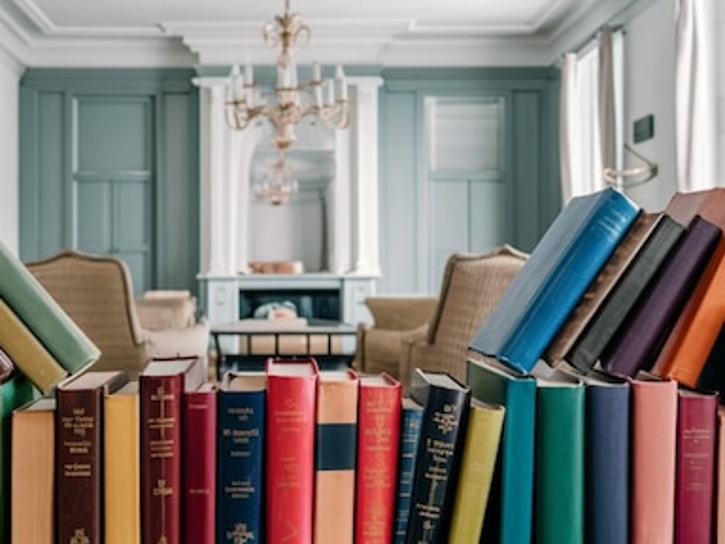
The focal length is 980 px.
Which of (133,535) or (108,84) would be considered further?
(108,84)

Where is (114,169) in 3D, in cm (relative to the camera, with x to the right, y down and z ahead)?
(-201, -83, 781)

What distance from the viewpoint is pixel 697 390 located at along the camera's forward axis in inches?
48.5

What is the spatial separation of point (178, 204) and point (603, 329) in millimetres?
6880

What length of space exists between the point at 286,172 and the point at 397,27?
1.38m

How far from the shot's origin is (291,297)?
7715mm

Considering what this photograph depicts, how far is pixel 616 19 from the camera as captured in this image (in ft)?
20.8

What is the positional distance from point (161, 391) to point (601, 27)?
592 cm

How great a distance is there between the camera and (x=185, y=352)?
4.23m

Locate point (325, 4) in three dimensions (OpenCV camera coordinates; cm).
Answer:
(-26, -187, 690)

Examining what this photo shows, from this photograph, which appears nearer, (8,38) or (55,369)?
(55,369)

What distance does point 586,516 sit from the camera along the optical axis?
1.11 meters

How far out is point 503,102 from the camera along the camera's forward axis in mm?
7995

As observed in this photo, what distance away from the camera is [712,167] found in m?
5.07

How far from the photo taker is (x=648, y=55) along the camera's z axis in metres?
5.84

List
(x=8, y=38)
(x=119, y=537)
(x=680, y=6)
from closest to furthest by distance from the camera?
(x=119, y=537), (x=680, y=6), (x=8, y=38)

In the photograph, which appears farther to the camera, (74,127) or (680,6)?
(74,127)

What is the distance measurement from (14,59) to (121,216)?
145cm

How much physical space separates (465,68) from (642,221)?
6949 millimetres

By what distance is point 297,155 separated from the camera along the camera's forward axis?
7.71m

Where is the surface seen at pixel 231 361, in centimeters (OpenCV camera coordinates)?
(-82, 56, 607)

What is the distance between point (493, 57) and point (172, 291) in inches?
124

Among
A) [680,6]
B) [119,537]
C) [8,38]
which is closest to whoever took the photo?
[119,537]
